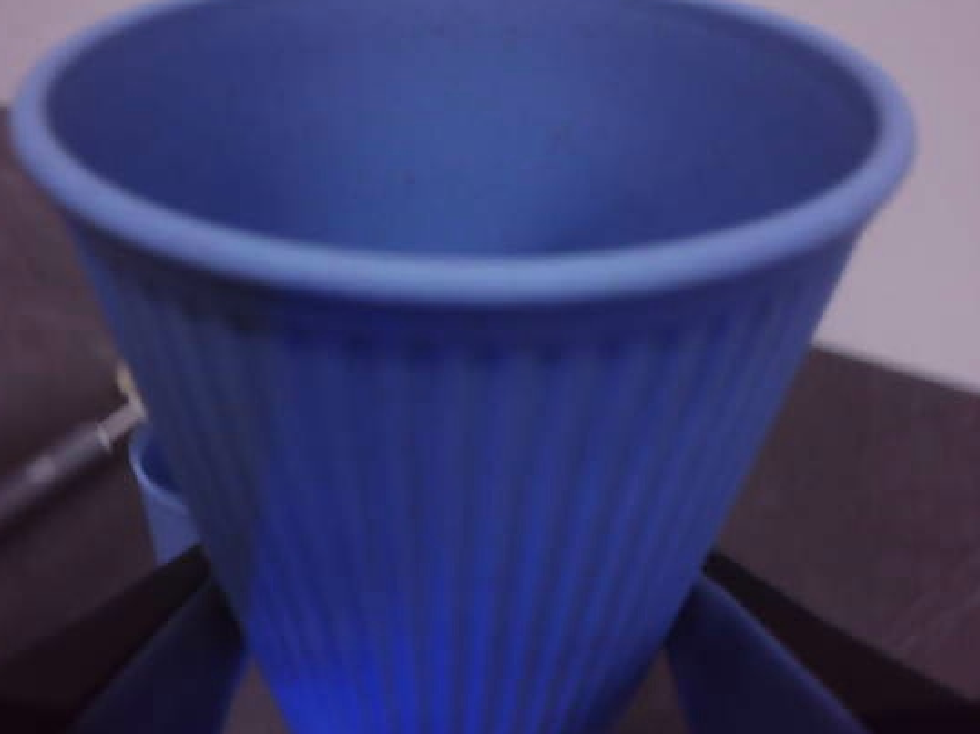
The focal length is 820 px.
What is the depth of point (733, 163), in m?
0.088
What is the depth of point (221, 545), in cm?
8.0
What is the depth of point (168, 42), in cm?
8.2
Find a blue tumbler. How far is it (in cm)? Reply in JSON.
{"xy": [405, 337], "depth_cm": 4.9}
